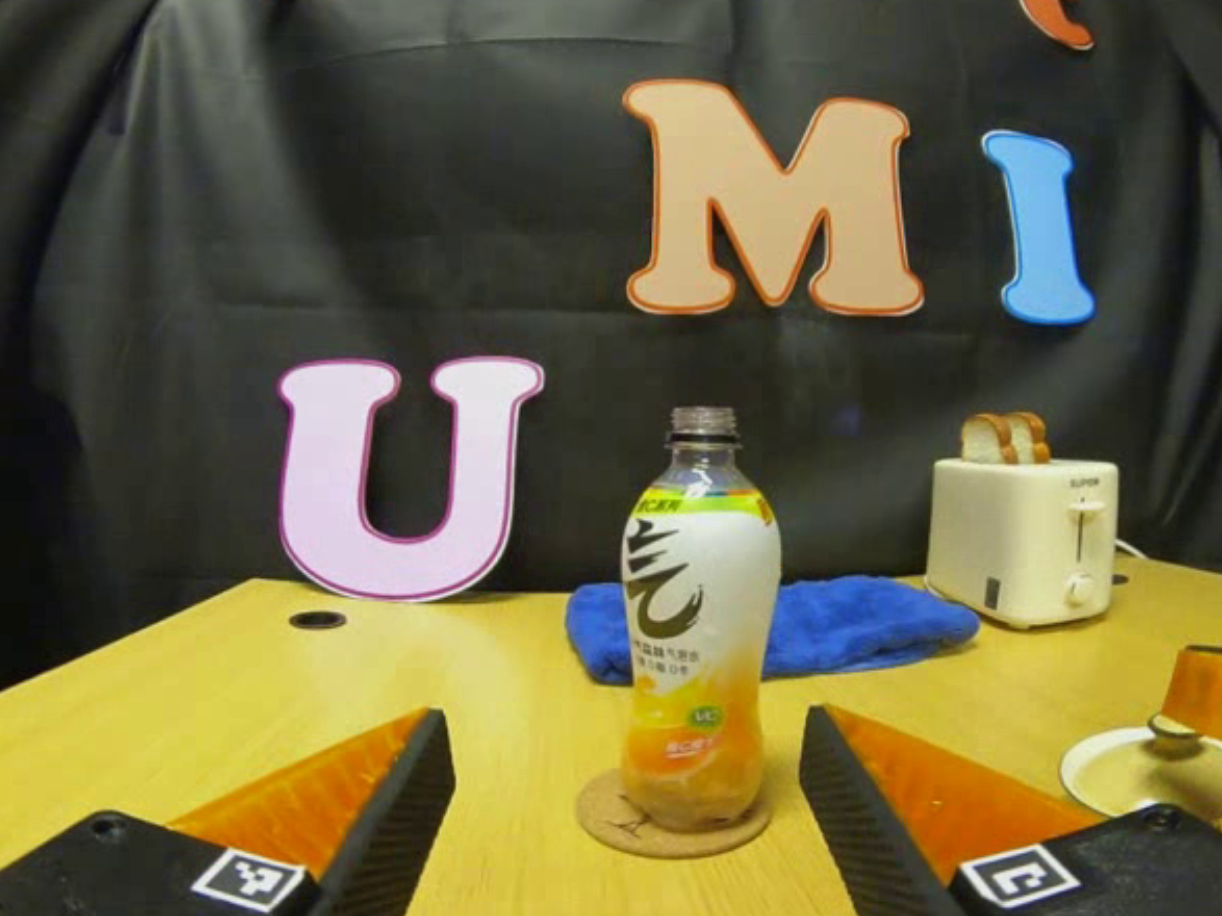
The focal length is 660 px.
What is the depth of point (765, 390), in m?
0.687
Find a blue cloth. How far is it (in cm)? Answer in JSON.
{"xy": [854, 623], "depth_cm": 47.1}
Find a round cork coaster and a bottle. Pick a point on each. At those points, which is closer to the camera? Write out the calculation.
Round cork coaster: at (604, 810), depth ≈ 25.8 cm
Bottle: at (698, 546), depth ≈ 23.0 cm
Comparison: 23.0 < 25.8
Closer: bottle
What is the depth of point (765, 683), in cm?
42.9
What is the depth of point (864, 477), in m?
0.703
